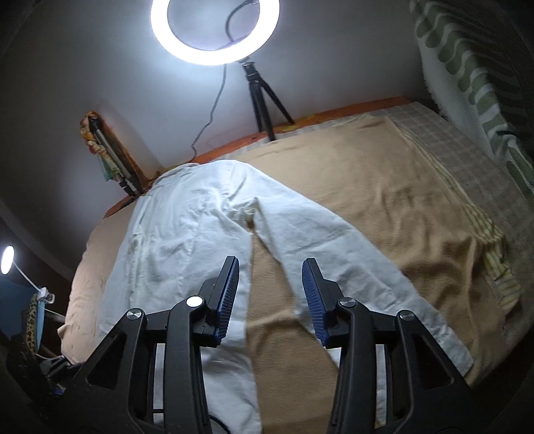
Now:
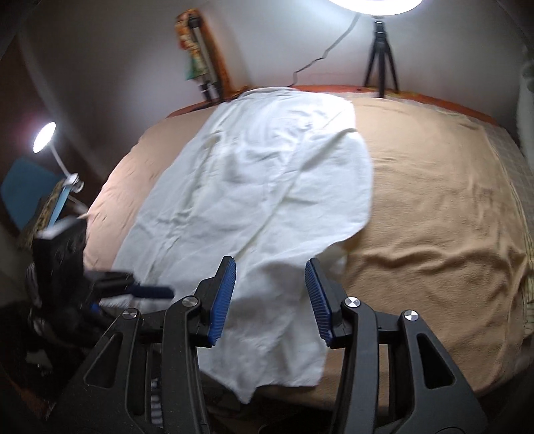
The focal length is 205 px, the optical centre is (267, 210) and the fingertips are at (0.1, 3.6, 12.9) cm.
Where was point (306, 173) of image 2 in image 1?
[205, 259]
